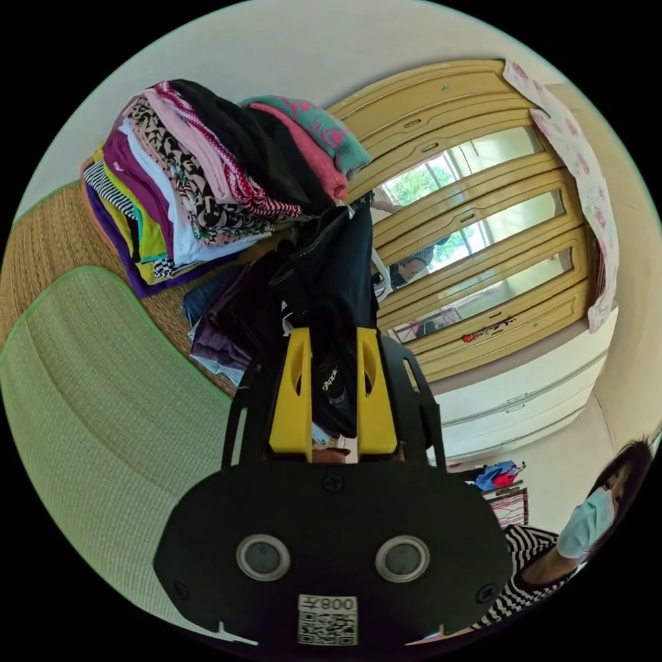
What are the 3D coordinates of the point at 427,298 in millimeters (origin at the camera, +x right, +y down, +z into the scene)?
(539, -227, 1056)

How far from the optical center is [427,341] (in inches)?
50.60

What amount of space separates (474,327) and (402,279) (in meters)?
0.56

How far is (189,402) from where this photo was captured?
0.32 m

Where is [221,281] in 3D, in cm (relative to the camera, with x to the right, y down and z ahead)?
(-25.4, -12.5, 38.1)

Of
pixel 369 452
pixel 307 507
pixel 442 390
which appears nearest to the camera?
pixel 307 507

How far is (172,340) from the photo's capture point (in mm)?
326

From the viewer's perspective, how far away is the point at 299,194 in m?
0.38

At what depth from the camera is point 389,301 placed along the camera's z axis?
1.17 metres

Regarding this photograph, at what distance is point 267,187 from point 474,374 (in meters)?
1.59

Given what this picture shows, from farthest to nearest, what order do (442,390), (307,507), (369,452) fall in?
1. (442,390)
2. (369,452)
3. (307,507)

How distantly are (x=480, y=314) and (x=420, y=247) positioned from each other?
570 mm

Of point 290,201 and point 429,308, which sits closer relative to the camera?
point 290,201

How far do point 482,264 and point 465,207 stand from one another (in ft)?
1.02

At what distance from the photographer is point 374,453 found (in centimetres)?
6.1

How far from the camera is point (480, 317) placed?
39.35 inches

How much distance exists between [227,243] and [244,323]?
0.17m

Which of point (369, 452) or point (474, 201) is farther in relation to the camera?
point (474, 201)

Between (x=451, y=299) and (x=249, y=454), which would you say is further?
(x=451, y=299)

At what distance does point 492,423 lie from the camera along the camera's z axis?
1.49 metres

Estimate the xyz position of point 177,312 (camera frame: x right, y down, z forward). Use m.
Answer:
(-0.355, -0.056, 0.351)

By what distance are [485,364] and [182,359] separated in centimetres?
168.6

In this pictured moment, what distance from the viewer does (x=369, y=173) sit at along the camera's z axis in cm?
75.0
